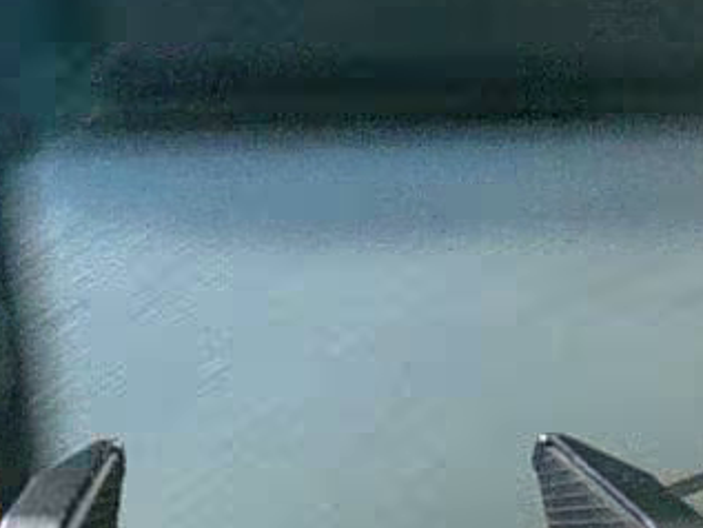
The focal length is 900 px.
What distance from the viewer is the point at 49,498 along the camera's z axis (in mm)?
89

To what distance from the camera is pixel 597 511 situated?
0.098 m

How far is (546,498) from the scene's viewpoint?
0.111 m

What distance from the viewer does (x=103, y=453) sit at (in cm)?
10.2

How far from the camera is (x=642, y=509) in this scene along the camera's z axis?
9.2 centimetres
